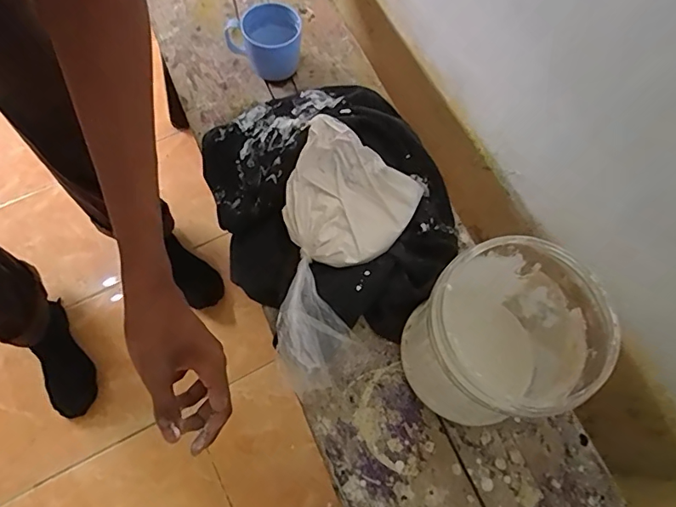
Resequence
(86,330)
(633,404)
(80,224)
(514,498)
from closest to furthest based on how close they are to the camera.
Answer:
1. (514,498)
2. (633,404)
3. (86,330)
4. (80,224)

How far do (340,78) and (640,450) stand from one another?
64.5 centimetres

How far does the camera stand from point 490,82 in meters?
0.638

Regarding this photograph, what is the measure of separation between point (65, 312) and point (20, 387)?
160 mm

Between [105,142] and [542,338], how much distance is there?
43.7 cm

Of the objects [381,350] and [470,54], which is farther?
[470,54]

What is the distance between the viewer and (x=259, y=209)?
548 millimetres

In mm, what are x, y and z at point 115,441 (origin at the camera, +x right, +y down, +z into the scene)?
(-413, 347, 900)

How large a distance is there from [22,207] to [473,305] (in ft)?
3.376

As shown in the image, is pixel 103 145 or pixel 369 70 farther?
pixel 369 70

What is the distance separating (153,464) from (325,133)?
28.24 inches

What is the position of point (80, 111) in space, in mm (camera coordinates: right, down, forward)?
(-190, -104, 358)

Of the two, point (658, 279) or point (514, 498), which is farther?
point (658, 279)

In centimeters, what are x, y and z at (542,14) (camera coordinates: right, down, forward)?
(21.3, -24.9, 51.3)

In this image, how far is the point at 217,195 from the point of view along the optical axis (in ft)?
1.853

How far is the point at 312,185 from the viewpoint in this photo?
55.2cm

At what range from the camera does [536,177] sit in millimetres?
644

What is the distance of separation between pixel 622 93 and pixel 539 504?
1.325ft

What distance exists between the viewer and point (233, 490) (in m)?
0.894

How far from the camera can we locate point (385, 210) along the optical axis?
1.786ft

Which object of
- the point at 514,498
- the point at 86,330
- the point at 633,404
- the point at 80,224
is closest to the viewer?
the point at 514,498

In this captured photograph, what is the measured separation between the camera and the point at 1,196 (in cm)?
109.2

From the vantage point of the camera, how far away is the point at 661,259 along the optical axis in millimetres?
518
